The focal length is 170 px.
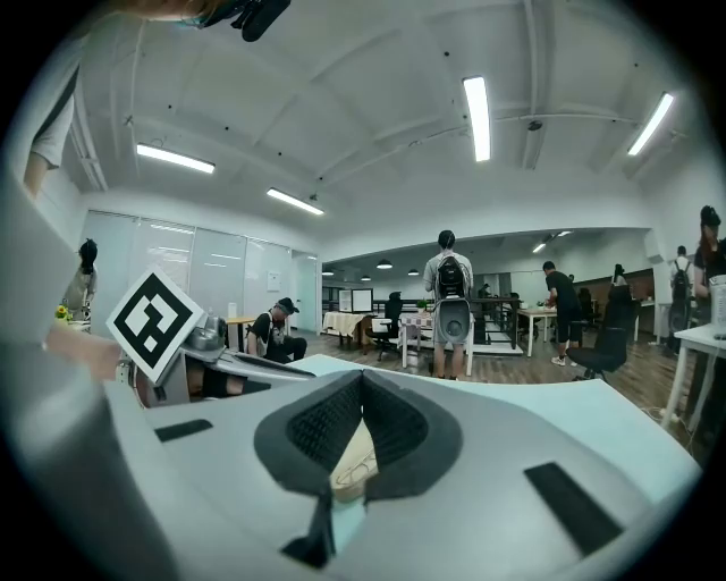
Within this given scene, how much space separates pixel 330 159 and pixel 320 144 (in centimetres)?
41.0

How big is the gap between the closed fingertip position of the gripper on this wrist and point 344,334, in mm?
3147

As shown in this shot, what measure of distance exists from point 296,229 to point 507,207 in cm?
484.4

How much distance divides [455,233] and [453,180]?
1.143 m

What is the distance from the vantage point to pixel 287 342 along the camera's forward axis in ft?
7.136

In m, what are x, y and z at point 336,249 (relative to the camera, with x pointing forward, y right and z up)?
(4.612, -0.686, 1.090)

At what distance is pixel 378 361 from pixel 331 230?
3.662m

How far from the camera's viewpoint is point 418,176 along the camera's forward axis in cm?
329.9

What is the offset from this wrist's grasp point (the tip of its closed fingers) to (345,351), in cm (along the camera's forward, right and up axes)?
(313.0, -30.4, -117.3)

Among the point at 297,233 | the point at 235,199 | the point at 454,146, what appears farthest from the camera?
the point at 297,233

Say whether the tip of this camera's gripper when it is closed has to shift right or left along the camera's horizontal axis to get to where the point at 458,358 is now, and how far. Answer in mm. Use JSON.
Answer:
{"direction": "right", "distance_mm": 1115}

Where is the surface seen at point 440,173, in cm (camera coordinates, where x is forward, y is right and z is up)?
(305.4, 168.8, 246.2)

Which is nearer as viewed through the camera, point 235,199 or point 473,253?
point 235,199

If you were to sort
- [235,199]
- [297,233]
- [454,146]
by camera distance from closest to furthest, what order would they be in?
1. [454,146]
2. [235,199]
3. [297,233]

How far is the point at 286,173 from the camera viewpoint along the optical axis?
9.303 feet

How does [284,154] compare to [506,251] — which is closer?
[284,154]

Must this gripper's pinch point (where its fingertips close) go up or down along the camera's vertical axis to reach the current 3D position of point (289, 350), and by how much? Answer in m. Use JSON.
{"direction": "down", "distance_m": 0.780}

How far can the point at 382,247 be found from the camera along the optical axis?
3843 mm

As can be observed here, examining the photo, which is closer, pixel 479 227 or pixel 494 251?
pixel 479 227

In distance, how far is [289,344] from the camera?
2180 mm

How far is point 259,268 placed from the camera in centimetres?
349.4

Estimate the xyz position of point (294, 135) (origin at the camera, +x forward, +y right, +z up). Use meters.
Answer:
(2.223, -1.134, 2.598)

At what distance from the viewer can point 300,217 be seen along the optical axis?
14.576 ft

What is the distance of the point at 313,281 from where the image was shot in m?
4.784

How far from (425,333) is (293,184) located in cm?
452.9

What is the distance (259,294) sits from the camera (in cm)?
347.7

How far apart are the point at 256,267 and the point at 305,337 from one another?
214.6 cm
